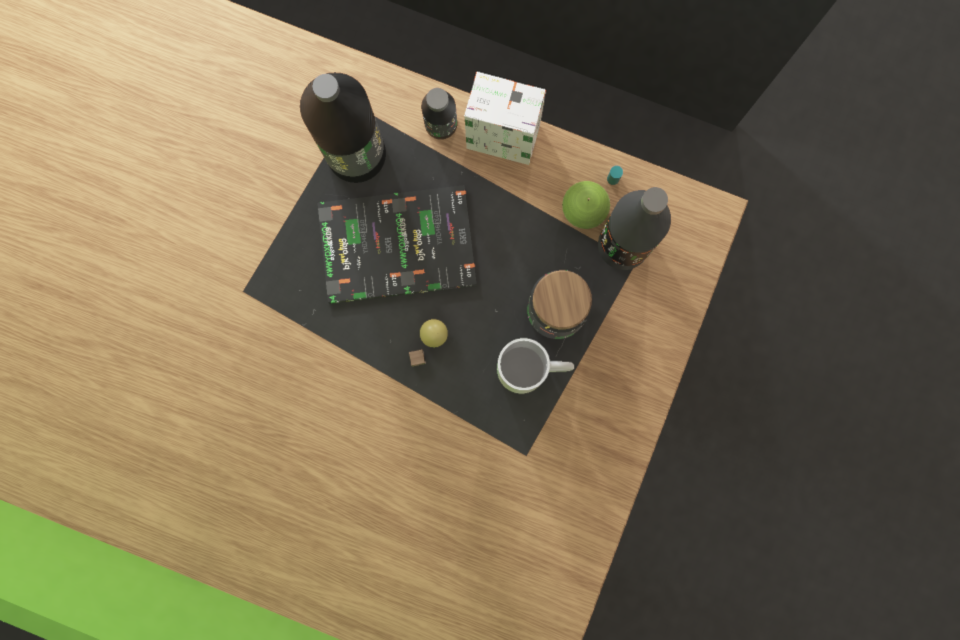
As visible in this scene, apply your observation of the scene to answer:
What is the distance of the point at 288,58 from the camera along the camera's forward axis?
1.628 metres

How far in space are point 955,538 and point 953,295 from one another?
0.487 m

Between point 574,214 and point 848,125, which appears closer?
point 574,214

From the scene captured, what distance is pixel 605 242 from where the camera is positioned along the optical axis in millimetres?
1510

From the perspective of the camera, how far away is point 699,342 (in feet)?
7.252

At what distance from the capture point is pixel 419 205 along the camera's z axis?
1589 millimetres

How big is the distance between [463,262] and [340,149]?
263 millimetres

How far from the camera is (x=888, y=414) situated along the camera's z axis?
86.31 inches

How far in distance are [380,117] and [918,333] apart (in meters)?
1.238

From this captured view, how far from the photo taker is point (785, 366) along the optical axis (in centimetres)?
220.4

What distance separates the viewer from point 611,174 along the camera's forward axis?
1.561 meters

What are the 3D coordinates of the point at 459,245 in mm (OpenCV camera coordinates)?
(-30, -108, 1582)

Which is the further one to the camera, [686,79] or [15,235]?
[686,79]

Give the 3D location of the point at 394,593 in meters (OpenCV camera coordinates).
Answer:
(-0.121, 0.387, 1.542)

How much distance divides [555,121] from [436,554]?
105.5cm

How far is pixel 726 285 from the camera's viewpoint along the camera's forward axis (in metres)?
2.223

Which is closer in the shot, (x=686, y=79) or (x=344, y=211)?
(x=344, y=211)
